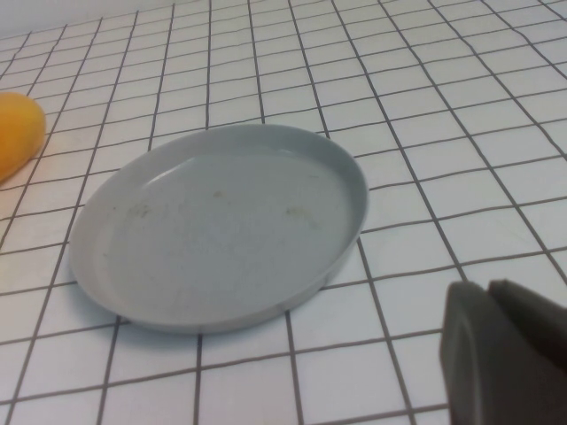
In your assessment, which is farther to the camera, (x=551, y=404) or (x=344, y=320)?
(x=344, y=320)

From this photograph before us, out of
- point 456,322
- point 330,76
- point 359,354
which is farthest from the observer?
point 330,76

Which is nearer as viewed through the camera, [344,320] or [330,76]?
[344,320]

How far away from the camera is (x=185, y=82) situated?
0.574m

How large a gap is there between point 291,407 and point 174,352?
77 mm

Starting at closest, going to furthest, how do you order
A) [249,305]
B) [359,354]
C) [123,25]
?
[359,354]
[249,305]
[123,25]

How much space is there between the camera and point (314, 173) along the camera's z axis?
39.5cm

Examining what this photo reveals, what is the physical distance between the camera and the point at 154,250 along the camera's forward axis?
36.4 cm

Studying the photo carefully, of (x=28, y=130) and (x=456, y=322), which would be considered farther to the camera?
(x=28, y=130)

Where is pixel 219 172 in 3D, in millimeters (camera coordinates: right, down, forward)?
(-49, -41, 422)

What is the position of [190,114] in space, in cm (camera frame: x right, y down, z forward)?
(-8.7, -10.5, 51.5)

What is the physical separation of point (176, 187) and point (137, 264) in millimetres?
83

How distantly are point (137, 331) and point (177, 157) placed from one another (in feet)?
0.548

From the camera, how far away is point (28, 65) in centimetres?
70.2

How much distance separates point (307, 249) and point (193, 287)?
2.94 inches

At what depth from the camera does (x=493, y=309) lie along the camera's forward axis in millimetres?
100

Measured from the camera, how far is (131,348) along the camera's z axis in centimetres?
30.7

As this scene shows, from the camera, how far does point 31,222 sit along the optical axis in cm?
42.4

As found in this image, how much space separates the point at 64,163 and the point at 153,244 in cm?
17.3

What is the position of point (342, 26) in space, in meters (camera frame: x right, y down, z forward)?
(0.068, -0.224, 0.610)

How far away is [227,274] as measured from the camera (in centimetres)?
33.4

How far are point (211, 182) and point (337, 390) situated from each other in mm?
206

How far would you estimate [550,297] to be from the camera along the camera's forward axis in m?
0.284
